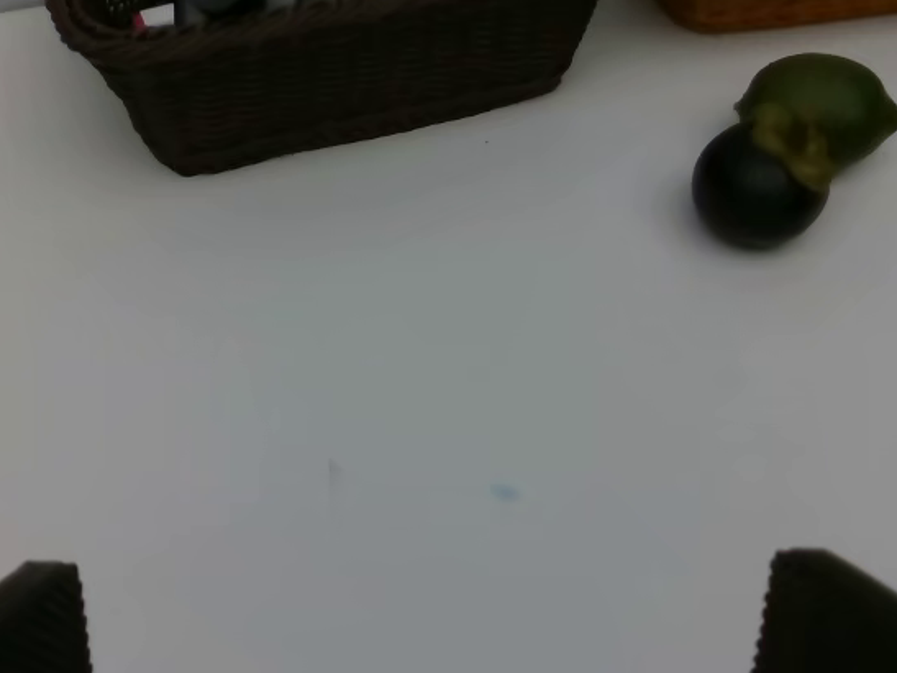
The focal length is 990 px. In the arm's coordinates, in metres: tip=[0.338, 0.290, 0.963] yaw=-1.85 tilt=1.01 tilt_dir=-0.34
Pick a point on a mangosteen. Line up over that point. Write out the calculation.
Mangosteen: pixel (756, 192)
Going straight down, the gripper lands: below the image
Gap right in the image ~ 0.187 m
Gap up in the image ~ 0.277 m
Image right, in the arm's axes = (cos(yaw), sin(yaw)) = (cos(-1.85), sin(-1.85)) = (-0.276, -0.961)
Image up, in the arm's axes = (-sin(yaw), cos(yaw)) = (0.961, -0.276)
Move = gap right * image right + gap up * image up = 0.187 * (-0.276, -0.961) + 0.277 * (0.961, -0.276) = (0.215, -0.256) m
New position = tip + move = (0.338, 0.290) + (0.215, -0.256) = (0.553, 0.034) m
Length of the move = sqrt(0.215**2 + (-0.256)**2) = 0.334 m
Lined up before the move (within 0.02 m)? 0.334 >= 0.02, so no
